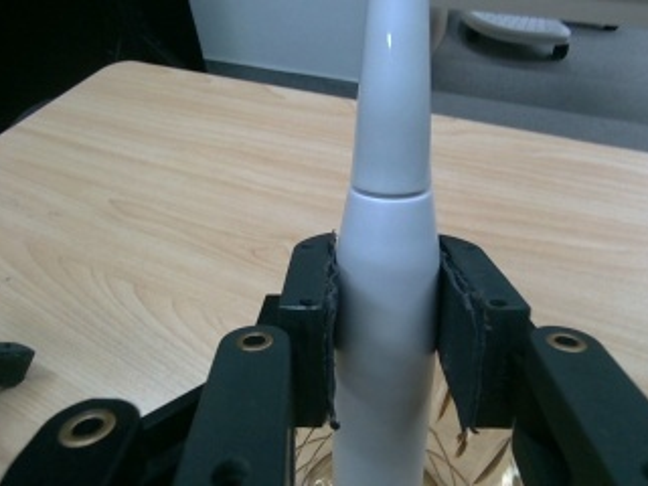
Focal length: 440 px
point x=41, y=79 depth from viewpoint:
128 cm
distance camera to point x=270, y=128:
37 cm
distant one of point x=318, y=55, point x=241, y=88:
point x=318, y=55
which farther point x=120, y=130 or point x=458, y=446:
point x=120, y=130
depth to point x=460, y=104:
138 cm
